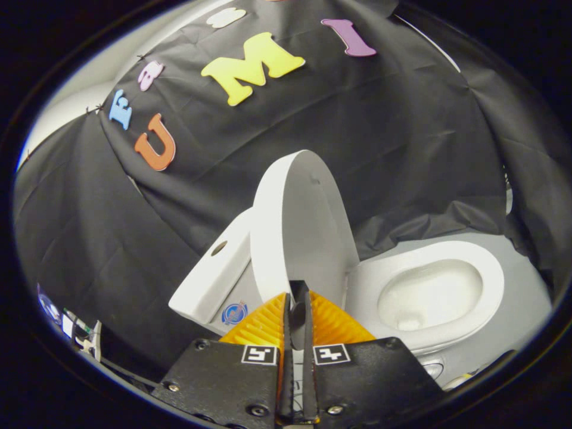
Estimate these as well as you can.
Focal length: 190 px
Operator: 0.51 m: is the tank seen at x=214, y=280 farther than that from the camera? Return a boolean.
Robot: False
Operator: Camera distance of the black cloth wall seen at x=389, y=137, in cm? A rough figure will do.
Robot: 74 cm.
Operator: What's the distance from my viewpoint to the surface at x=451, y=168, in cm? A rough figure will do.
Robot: 67 cm.
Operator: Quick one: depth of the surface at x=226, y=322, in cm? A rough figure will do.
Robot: 26 cm.
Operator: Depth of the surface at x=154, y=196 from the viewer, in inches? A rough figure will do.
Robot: 42 in.
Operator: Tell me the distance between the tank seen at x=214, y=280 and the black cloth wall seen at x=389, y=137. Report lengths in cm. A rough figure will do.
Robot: 94 cm.
